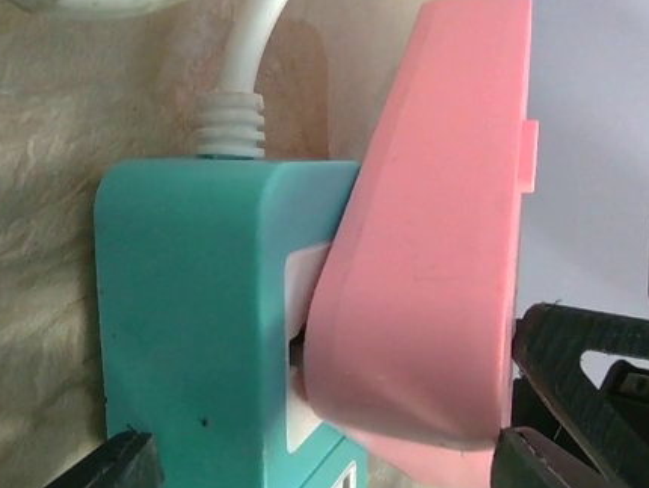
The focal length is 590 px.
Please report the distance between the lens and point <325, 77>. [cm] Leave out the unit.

16.8

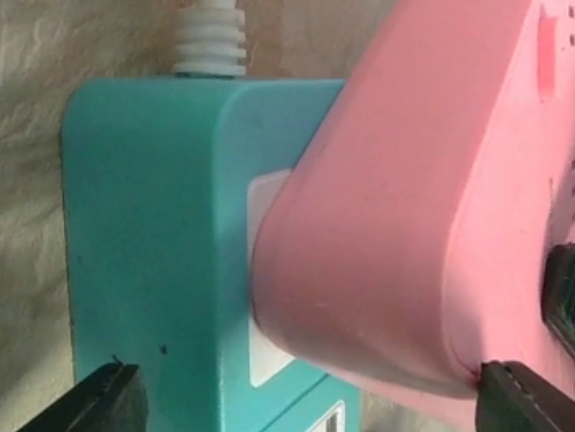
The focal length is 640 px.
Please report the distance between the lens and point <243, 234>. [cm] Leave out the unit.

9.3

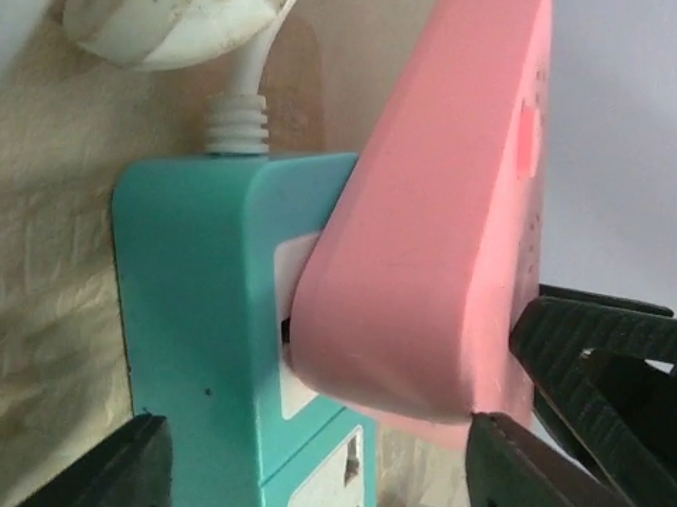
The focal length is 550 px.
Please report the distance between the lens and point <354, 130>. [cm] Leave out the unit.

18.2

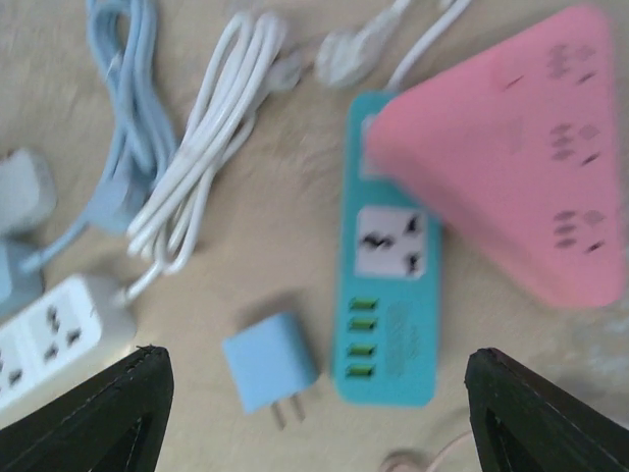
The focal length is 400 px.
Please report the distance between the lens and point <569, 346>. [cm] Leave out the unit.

20.3

